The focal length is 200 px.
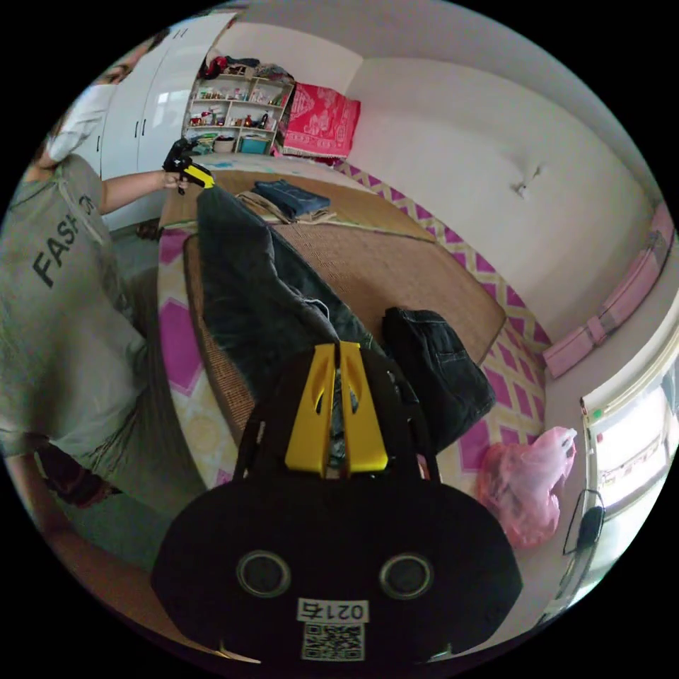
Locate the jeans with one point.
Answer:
[247, 283]

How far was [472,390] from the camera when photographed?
433 millimetres

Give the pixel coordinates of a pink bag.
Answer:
(530,488)

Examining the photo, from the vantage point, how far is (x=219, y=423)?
29.3cm

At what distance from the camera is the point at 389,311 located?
1.817 ft

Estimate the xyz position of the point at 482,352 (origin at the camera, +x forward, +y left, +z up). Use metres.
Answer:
(0.778, -0.639, -0.037)

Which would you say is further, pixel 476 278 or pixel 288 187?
pixel 476 278

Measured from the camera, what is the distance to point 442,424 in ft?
1.203

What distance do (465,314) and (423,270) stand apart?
1.057 ft

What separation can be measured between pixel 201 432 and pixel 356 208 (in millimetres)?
1456

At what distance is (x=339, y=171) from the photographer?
2064 mm

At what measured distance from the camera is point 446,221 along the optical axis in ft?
4.881

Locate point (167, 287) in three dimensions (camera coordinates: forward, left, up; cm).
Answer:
(39.1, 45.0, 14.7)

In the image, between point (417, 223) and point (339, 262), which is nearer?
point (339, 262)

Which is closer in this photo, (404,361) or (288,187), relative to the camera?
(404,361)

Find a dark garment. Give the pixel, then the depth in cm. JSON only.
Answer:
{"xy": [438, 375], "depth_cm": 42.3}

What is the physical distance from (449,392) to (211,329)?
1.684ft

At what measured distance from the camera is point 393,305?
0.678 meters

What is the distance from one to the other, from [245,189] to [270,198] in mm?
278

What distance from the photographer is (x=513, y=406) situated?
0.668m

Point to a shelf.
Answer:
[233, 120]
